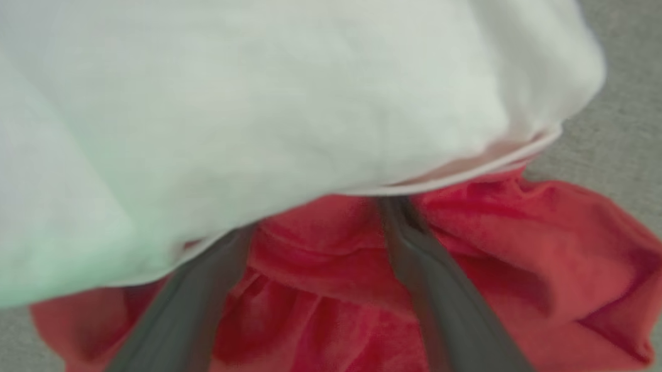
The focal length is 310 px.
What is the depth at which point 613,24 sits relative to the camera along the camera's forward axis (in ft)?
0.260

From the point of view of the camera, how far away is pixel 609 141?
0.087 metres

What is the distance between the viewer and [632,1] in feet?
0.256

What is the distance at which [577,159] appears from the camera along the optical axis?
0.289 ft

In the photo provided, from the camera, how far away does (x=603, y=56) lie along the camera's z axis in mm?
82

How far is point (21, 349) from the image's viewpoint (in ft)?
0.349

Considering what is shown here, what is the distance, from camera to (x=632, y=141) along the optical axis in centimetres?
8.8

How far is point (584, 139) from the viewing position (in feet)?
0.286

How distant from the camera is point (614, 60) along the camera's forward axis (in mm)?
82
